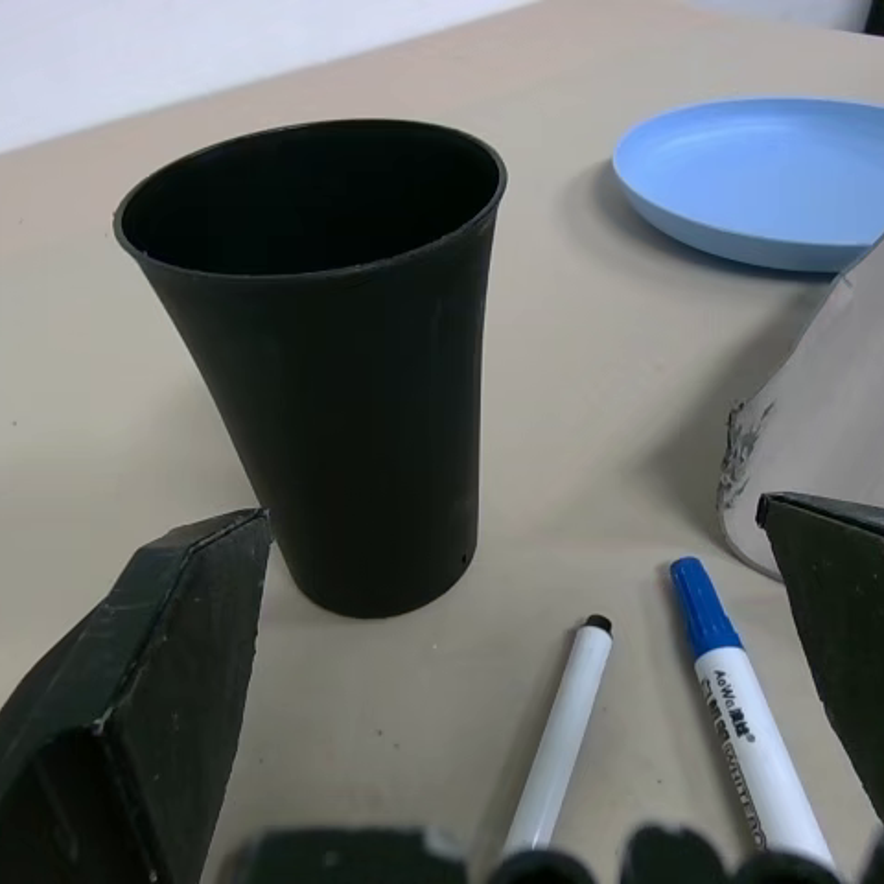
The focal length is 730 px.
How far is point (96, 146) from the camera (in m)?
0.505
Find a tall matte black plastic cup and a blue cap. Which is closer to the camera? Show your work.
Tall matte black plastic cup: pixel (326, 352), depth ≈ 14.2 cm
Blue cap: pixel (704, 606), depth ≈ 19.0 cm
Compare the depths: 14.2 < 19.0
Closer to the camera: tall matte black plastic cup
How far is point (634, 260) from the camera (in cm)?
33.8
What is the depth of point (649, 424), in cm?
25.3
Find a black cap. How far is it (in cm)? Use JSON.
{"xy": [599, 623], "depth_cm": 18.7}
